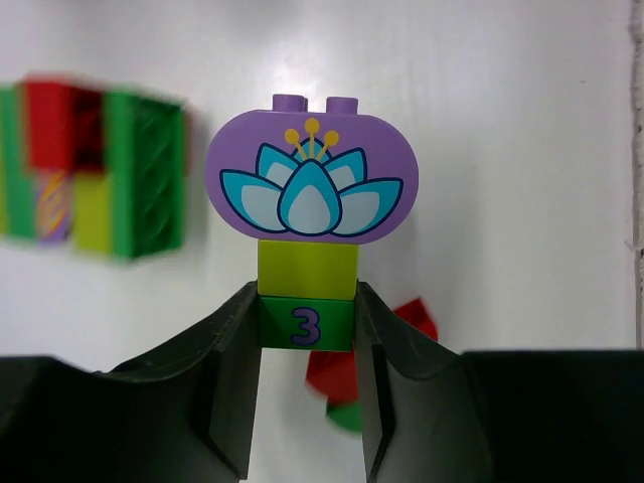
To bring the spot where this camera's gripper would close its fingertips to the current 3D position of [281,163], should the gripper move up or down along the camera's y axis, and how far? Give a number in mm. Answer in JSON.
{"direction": "up", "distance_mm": 41}

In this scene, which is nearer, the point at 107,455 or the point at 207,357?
the point at 107,455

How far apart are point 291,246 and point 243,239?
8.0cm

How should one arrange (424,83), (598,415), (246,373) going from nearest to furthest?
(598,415) → (246,373) → (424,83)

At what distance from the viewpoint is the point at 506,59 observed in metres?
0.17

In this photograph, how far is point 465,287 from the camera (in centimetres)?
19.4

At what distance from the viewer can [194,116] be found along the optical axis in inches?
7.36

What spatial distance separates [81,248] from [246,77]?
103mm

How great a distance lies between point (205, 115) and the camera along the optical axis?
0.19 metres

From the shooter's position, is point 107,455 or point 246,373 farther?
point 246,373

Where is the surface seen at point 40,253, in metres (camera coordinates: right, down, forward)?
(-0.150, 0.006, 0.206)

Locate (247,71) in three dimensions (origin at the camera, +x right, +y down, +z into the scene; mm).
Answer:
(-37, -79, 182)

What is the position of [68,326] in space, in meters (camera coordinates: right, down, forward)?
(-0.140, 0.046, 0.213)

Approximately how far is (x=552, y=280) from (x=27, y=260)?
269 mm

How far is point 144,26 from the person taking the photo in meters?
0.18

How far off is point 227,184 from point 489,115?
12.7cm

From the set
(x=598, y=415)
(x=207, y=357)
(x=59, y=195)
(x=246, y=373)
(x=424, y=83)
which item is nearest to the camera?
(x=598, y=415)

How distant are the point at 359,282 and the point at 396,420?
0.08 m

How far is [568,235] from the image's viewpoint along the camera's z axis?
0.19m

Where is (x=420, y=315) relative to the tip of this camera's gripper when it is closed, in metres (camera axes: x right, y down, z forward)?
(0.049, 0.014, 0.027)

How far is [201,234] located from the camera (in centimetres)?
19.8

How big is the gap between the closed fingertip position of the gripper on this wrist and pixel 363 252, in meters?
0.05

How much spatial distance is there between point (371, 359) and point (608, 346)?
17.4 cm

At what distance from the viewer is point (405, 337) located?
90 millimetres

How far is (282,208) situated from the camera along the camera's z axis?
0.388 feet

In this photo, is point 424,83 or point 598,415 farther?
point 424,83

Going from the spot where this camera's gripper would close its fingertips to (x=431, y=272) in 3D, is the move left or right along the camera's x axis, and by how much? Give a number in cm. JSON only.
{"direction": "right", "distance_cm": 5.8}
